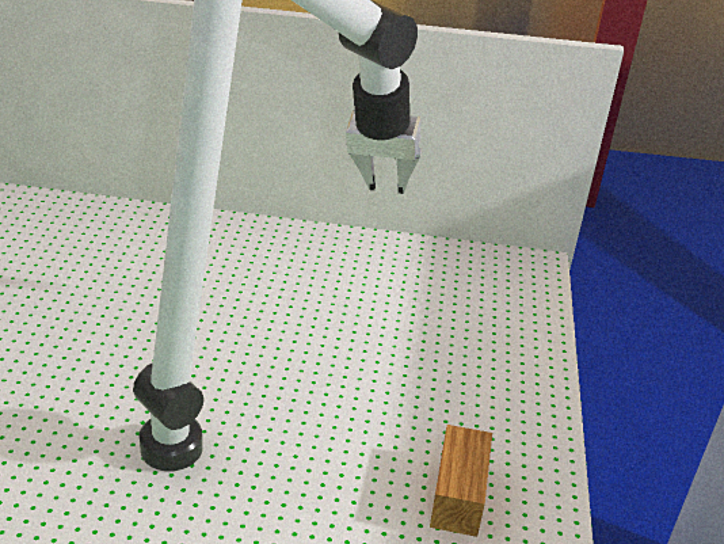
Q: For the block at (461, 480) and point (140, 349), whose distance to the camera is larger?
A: Point (140, 349).
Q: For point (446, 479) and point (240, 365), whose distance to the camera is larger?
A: Point (240, 365).
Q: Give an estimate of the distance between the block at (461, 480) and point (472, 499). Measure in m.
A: About 0.03 m.
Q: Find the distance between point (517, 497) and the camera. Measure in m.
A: About 1.24 m.
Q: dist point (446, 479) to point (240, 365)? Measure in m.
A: About 0.38 m.
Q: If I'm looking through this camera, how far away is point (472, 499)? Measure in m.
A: About 1.15 m.
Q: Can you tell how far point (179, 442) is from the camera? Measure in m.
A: About 1.22 m.
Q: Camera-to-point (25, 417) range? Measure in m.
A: About 1.28 m.
